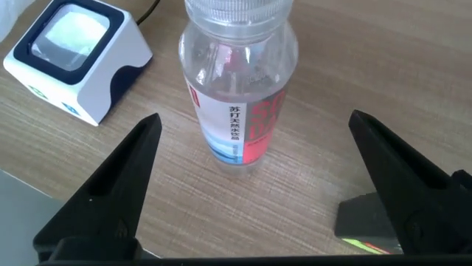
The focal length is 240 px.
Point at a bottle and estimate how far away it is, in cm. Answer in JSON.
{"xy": [238, 44], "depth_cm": 8.2}
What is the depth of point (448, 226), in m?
0.064
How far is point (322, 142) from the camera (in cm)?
25.0
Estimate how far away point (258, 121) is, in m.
0.125
